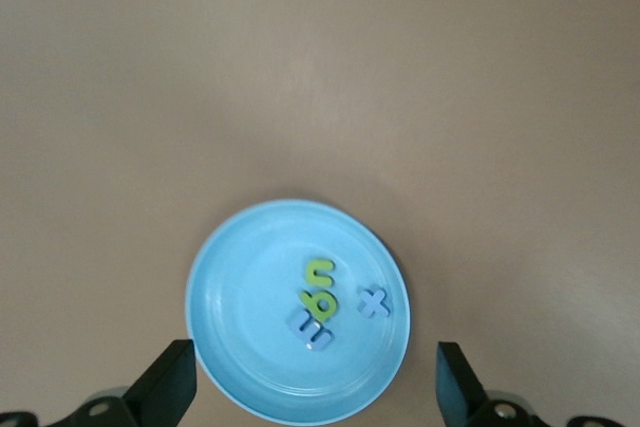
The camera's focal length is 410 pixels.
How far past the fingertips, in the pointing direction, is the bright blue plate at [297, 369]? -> About 20.4 cm
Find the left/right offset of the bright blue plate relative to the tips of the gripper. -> 3.1 cm left
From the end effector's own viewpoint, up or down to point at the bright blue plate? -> Down
